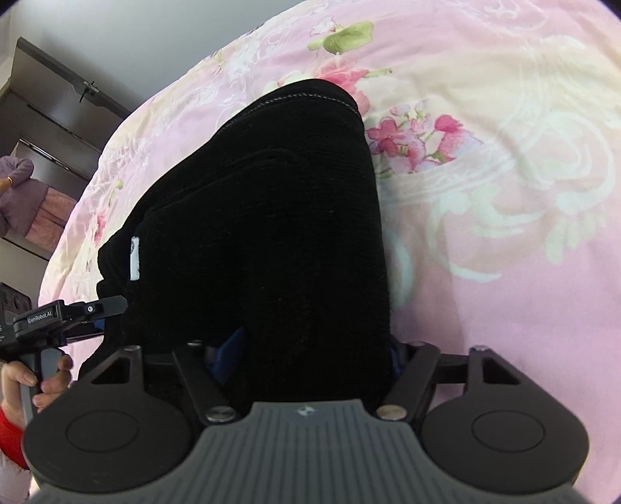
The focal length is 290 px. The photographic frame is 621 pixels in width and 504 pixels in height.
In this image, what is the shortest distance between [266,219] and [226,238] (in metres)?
0.023

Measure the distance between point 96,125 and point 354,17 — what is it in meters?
2.801

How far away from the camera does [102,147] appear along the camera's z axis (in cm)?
223.5

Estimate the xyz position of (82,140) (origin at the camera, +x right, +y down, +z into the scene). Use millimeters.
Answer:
(-2354, -1227, 2126)

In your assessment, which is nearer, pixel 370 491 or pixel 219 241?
pixel 370 491

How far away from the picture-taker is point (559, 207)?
9.9cm

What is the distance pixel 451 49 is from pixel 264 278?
0.215 m

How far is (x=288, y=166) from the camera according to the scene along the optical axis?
4.70 inches

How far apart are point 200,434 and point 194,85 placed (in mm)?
586

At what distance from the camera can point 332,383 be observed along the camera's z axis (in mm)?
100

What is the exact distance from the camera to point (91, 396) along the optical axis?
1.99 inches

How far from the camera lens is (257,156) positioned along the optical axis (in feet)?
0.430

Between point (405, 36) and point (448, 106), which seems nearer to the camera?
point (448, 106)

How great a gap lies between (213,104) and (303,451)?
0.419 m

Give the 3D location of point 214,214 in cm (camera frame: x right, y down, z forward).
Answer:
(-4.6, -2.2, 13.5)

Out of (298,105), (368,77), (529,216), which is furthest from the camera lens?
(368,77)

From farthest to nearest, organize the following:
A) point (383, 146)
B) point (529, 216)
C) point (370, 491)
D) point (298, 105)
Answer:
point (383, 146), point (298, 105), point (529, 216), point (370, 491)

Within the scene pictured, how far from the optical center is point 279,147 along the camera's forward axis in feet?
0.419

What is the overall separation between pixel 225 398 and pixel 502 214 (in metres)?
0.136

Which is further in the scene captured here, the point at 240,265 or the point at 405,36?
the point at 405,36

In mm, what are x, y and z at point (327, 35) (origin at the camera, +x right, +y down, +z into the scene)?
(19, -253, 257)

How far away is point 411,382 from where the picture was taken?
0.068 m

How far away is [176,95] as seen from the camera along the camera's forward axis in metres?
0.504
